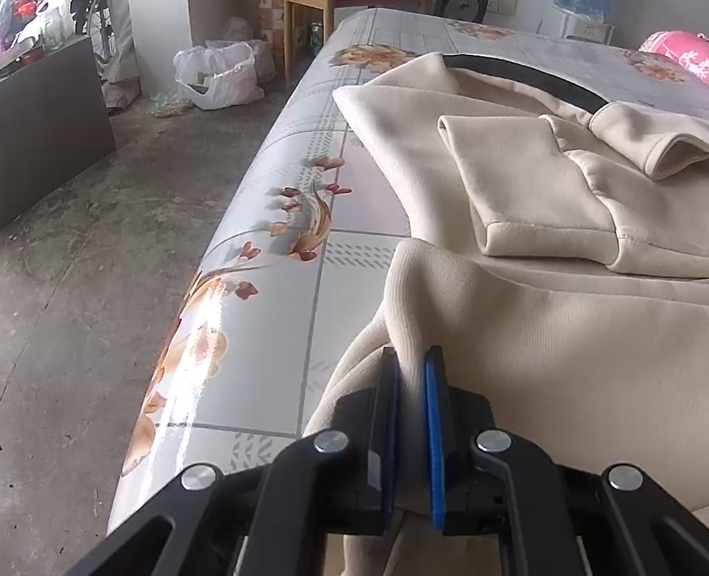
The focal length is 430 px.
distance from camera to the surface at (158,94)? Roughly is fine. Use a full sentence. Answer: The depth of the surface at (158,94) is 147 centimeters.
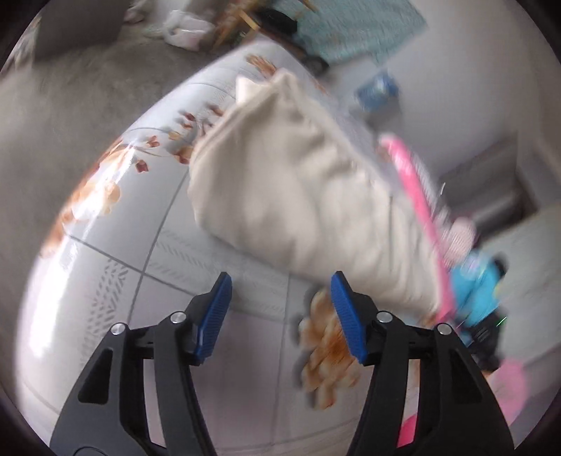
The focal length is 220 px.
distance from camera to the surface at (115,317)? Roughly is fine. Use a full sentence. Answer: The depth of the surface at (115,317) is 7 centimeters.
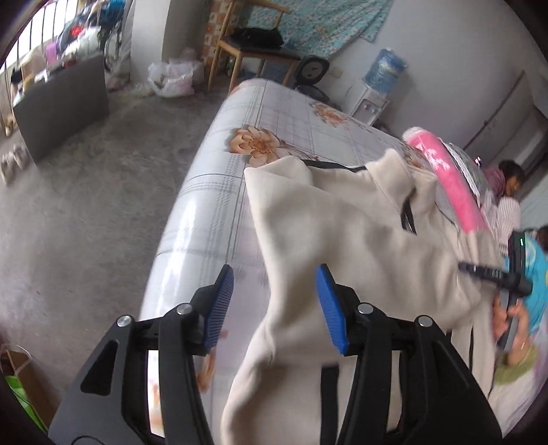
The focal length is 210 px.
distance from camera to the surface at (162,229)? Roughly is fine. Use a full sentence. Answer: The depth of the surface at (162,229) is 65 centimeters.
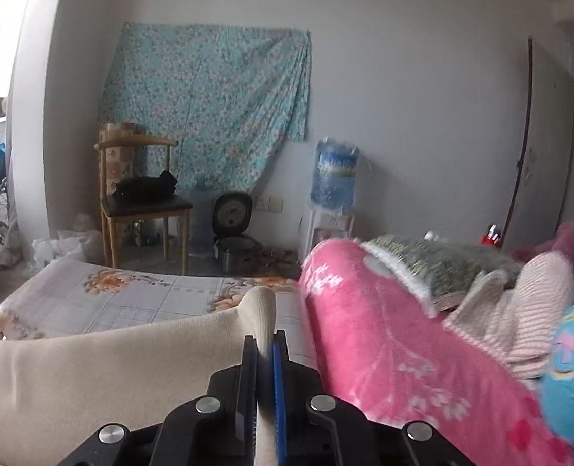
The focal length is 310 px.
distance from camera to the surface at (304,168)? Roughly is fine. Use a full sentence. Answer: The depth of the surface at (304,168) is 194 centimeters.
